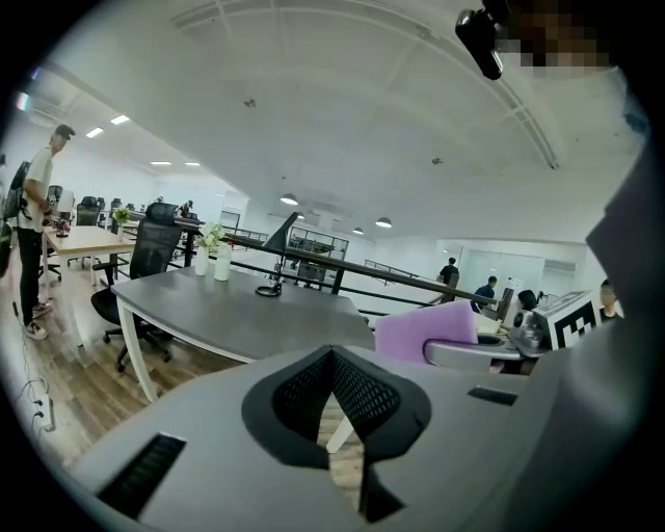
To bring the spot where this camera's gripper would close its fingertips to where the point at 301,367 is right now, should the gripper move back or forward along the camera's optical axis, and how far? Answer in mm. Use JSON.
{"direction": "back", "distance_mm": 31}

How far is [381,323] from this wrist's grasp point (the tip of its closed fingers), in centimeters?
10.5

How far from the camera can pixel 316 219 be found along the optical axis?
7305mm

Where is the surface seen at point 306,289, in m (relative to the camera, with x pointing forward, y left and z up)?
(1.167, 0.200, -0.166)

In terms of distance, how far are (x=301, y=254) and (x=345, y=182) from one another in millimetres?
4114

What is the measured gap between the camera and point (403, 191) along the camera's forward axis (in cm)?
403.7

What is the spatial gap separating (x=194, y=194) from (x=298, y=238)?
4.78 m

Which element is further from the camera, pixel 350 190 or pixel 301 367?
pixel 350 190

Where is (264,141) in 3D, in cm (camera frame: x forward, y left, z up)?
(296.0, 161.5, 299.5)

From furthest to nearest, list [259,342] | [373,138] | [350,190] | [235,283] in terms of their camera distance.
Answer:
[350,190] > [373,138] > [235,283] > [259,342]

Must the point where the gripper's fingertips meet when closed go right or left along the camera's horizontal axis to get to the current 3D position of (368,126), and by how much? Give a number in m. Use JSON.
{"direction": "right", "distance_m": 0.672}

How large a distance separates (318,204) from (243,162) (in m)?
3.37

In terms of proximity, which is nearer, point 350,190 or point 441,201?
point 441,201

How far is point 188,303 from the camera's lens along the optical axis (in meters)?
0.48

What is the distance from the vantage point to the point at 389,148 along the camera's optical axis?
2.73 meters

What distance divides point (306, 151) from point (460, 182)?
3.78 meters

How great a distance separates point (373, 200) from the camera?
4999 millimetres

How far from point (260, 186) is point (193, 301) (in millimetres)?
5320

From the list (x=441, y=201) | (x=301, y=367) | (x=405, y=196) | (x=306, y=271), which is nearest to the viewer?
(x=301, y=367)

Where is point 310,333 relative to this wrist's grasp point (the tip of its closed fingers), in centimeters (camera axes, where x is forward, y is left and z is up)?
(48.8, 9.7, -21.1)

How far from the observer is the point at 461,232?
349.3cm

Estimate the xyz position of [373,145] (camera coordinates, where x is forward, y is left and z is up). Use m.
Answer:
(2.810, -0.882, 2.614)

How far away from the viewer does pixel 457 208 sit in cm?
338.1

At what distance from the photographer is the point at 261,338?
0.47 meters

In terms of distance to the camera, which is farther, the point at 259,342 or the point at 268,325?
the point at 268,325

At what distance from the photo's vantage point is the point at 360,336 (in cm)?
66.8

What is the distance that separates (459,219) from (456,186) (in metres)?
1.04
